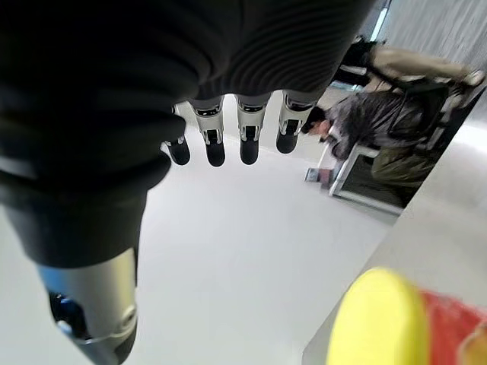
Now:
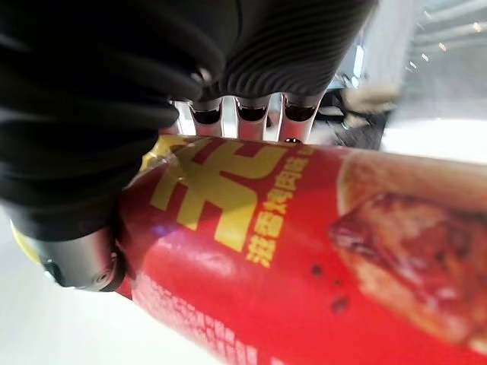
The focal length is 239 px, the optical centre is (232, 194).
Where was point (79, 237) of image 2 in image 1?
on the gripper
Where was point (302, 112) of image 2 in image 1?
on the gripper
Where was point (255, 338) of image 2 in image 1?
out of view
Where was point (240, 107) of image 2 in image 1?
on the gripper
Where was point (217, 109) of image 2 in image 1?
on the gripper
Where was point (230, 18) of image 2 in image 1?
on the gripper
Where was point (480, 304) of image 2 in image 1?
out of view
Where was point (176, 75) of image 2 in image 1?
on the gripper
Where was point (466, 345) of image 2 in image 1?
out of view
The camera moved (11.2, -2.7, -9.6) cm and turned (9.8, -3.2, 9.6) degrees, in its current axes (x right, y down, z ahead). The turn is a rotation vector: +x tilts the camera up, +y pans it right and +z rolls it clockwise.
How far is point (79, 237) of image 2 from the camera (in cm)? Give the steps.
Same point in image 1: it moves with the camera, so can't triangulate
Estimated depth ≈ 6.7 cm
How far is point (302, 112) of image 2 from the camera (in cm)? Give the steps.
Same point in image 1: it moves with the camera, so can't triangulate
Estimated depth ≈ 11.8 cm
